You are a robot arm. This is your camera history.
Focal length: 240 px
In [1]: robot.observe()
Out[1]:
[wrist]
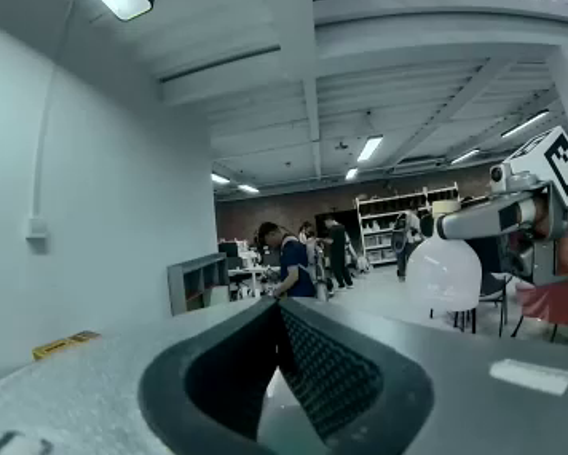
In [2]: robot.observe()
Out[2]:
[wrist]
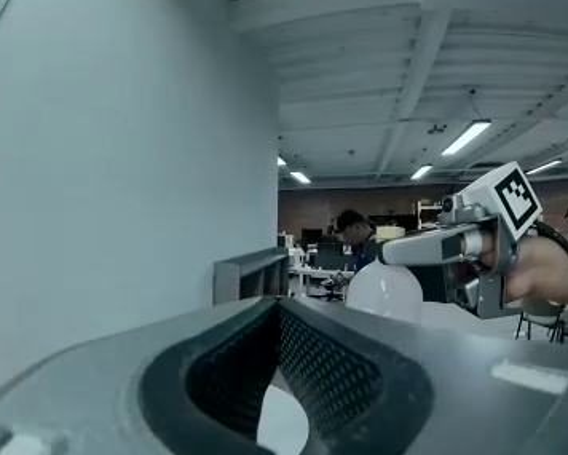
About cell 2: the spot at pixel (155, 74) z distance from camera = 2.2 ft
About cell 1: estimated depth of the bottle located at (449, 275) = 0.7 ft
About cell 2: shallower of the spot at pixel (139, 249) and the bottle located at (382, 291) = the bottle located at (382, 291)
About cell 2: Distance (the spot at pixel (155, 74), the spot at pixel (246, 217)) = 3.2 ft
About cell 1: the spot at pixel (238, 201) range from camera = 16.8 ft
